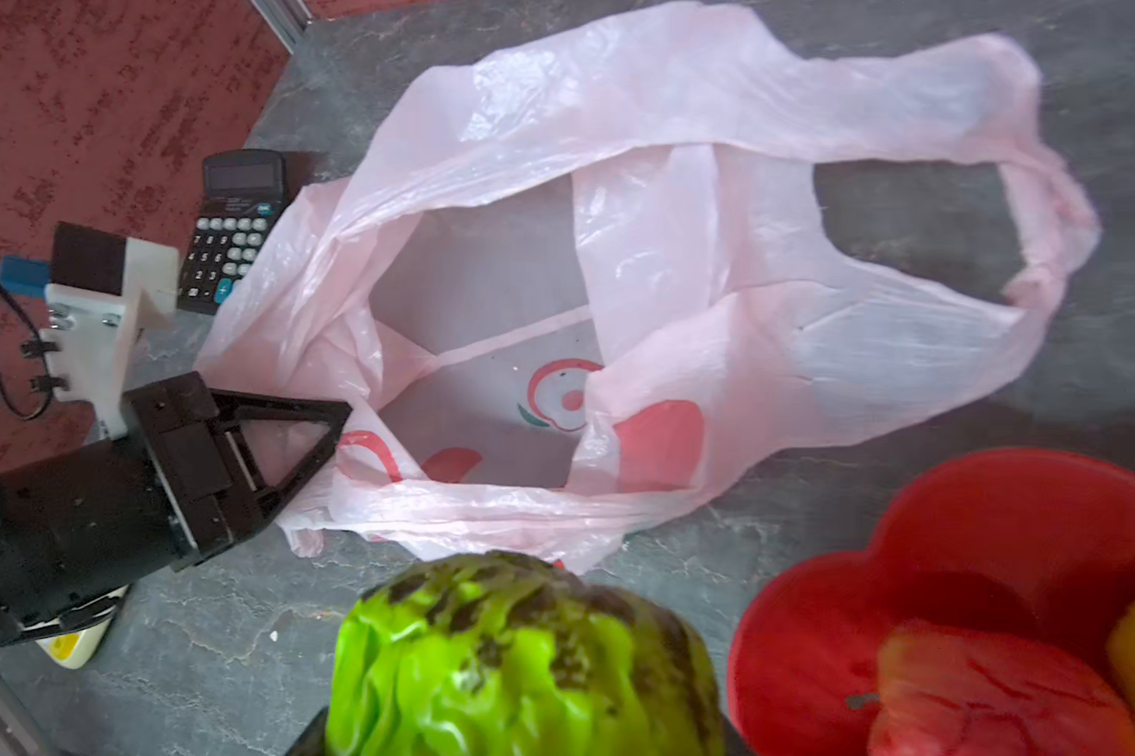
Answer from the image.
Q: With the gripper opened to 42 centimeters, will the pale-pink plastic bag fit between the fingers?
A: Yes.
Q: how far apart the red flower-shaped dish located at x=980, y=489 and the bumpy green fruit located at x=519, y=715
A: 21.4 centimeters.
Q: Which of these two is further from the camera: the bumpy green fruit, the pale-pink plastic bag?
A: The pale-pink plastic bag.
Q: How far is the red flower-shaped dish from where the picture was taken?
A: 19.3 centimeters.
